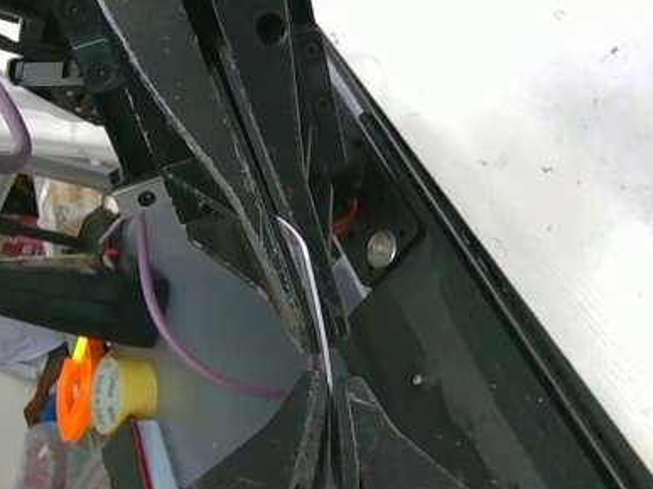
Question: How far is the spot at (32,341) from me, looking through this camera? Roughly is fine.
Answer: 255cm

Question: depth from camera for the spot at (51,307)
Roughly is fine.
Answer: 71cm

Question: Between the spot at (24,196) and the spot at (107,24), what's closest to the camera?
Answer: The spot at (107,24)

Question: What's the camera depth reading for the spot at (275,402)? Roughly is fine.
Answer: 59cm

